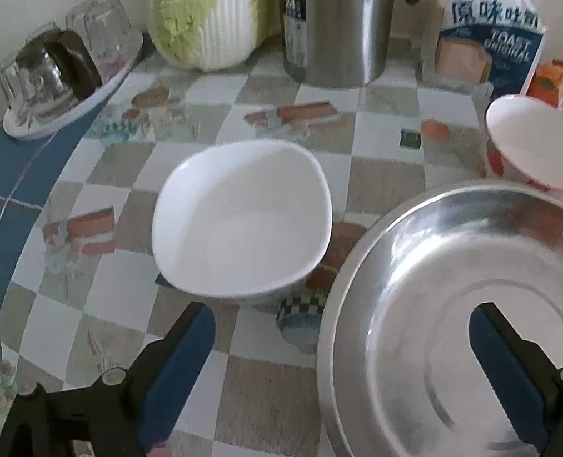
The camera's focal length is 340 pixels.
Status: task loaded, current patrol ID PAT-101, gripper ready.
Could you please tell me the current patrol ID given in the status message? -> The current patrol ID is PAT-101.
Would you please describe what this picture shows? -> A squarish white bowl and a round metal basin sit on a checked, patterned surface, with a pale green vegetable, a metal container, a printed package and some glasses behind them, and dark gripper fingers in the foreground.
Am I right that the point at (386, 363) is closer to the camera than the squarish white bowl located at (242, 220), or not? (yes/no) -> yes
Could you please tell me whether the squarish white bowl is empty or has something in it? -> The squarish white bowl is empty.
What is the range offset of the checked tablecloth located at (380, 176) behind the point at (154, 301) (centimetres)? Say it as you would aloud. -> four centimetres
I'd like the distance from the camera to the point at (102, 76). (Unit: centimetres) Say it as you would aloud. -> forty centimetres
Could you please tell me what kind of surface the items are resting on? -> A checked, patterned tablecloth
